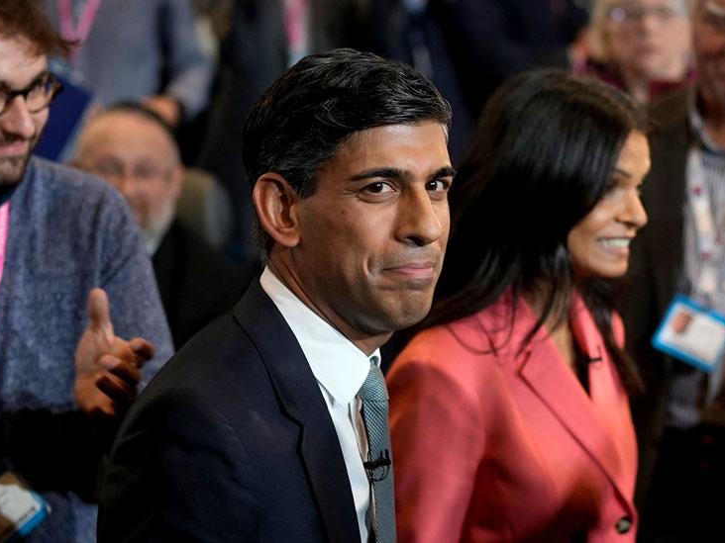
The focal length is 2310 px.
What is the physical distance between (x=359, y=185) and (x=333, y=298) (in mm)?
189

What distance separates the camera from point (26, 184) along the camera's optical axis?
4.63 metres

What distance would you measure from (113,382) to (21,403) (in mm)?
449

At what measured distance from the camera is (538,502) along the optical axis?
4.25 meters

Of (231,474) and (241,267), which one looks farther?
(241,267)

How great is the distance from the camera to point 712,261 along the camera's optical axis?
6418 mm

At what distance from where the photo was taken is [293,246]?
11.0 ft

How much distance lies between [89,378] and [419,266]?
1110mm

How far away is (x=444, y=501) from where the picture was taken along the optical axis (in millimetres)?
4049

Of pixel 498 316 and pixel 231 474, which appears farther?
pixel 498 316

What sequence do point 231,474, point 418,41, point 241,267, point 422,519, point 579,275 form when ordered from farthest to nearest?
point 418,41, point 241,267, point 579,275, point 422,519, point 231,474

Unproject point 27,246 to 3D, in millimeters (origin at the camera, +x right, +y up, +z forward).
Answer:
(-653, 48, 4512)

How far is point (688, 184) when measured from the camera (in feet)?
21.2

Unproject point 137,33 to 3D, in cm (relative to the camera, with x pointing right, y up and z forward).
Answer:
(-85, 91, 878)

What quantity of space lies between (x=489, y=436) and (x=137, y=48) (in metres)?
4.90

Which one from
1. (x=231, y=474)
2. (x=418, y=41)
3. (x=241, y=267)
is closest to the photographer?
(x=231, y=474)

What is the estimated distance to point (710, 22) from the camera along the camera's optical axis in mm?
6410

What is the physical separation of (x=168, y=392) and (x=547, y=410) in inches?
60.8

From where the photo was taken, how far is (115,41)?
343 inches

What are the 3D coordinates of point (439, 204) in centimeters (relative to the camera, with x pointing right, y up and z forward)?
(11, 10, 344)

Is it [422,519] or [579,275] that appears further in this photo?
[579,275]

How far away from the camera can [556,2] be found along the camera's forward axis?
10.4 meters

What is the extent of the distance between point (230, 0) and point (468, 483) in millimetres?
5773
